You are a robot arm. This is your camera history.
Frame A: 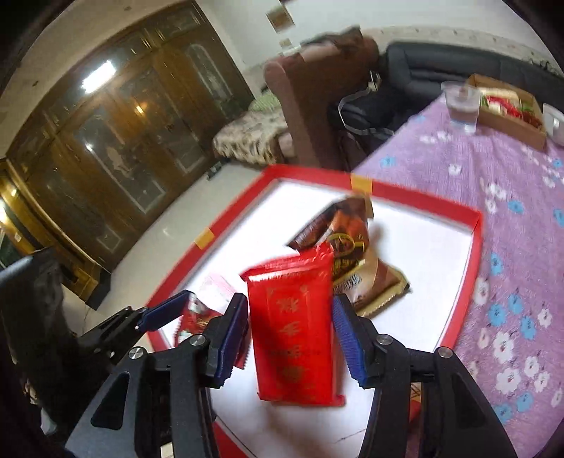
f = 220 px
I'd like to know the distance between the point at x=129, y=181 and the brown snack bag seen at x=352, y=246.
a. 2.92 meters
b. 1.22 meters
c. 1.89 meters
a. 2.92 meters
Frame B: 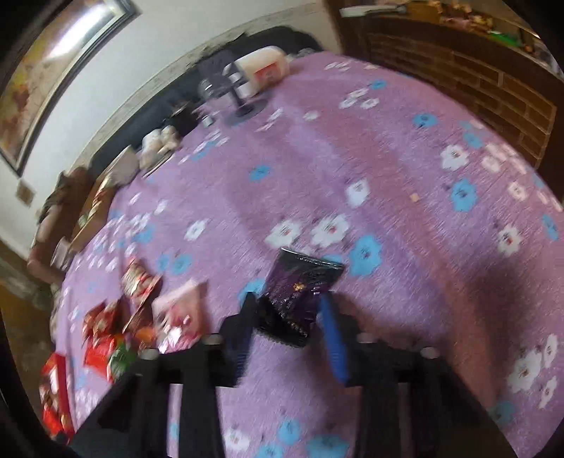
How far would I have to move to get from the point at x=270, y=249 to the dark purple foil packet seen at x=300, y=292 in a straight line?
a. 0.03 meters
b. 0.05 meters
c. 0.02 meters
b. 0.05 meters
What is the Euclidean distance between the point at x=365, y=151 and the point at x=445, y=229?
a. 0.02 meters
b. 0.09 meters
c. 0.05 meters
b. 0.09 meters
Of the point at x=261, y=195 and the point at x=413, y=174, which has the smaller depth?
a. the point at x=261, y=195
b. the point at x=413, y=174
b. the point at x=413, y=174
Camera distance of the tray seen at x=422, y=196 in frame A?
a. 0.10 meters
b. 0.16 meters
b. 0.16 meters
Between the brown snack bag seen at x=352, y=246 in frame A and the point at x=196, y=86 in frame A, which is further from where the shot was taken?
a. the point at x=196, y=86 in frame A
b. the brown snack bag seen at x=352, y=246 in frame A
a. the point at x=196, y=86 in frame A
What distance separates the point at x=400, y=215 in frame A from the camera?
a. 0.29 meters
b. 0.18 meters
b. 0.18 meters
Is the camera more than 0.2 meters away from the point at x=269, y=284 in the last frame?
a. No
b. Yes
a. No
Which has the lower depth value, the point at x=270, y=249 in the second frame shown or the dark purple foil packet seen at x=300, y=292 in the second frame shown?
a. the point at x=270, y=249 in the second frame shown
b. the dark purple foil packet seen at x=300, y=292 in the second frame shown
b. the dark purple foil packet seen at x=300, y=292 in the second frame shown
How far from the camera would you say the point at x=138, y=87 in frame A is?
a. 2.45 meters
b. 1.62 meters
b. 1.62 meters
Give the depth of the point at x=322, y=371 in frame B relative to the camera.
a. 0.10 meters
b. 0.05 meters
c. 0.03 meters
a. 0.10 meters
